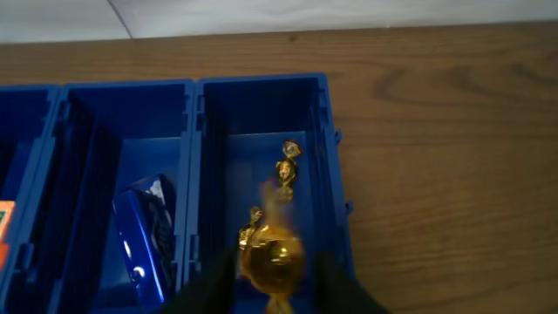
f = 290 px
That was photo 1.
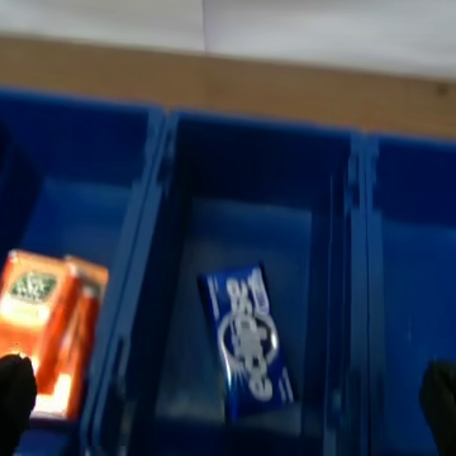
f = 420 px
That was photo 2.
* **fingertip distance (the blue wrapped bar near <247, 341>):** 11.9 centimeters
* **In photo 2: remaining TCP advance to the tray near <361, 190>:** 10.6 centimeters
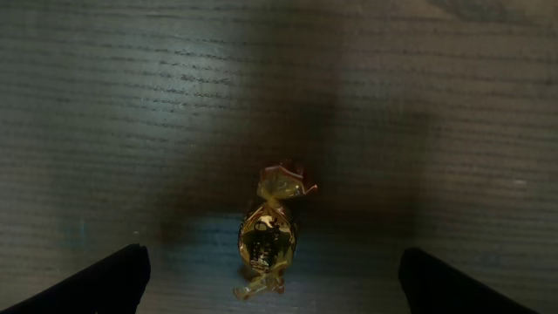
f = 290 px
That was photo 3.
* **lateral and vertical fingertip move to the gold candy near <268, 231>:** 0.3 centimeters to the left, 0.7 centimeters up
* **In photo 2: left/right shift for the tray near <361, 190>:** 5.8 centimeters to the right
